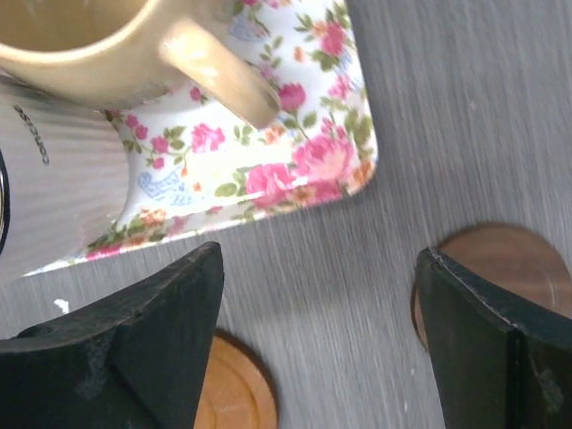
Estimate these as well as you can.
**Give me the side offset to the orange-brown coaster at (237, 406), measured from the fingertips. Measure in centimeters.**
left by 4.7

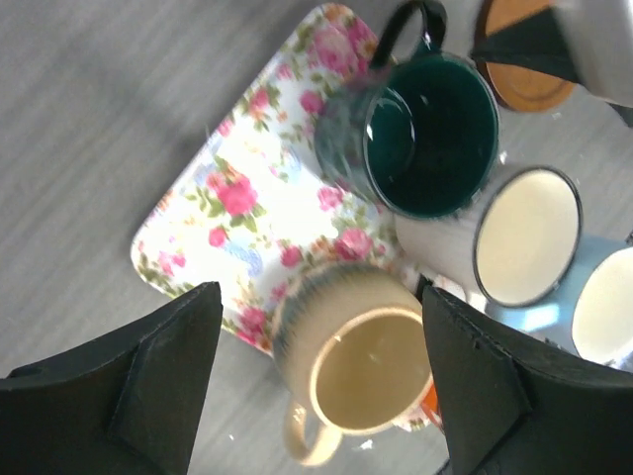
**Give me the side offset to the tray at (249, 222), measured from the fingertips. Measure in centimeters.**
left by 5.0

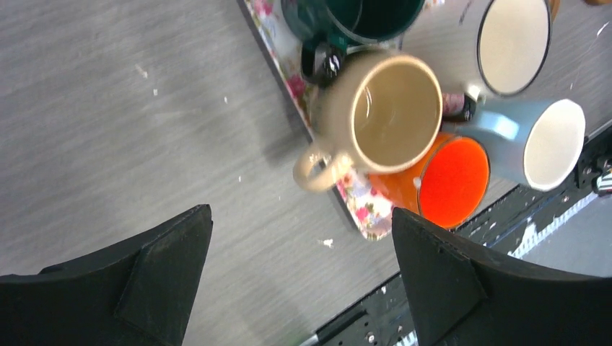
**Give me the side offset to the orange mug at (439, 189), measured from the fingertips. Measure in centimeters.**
right by 11.9

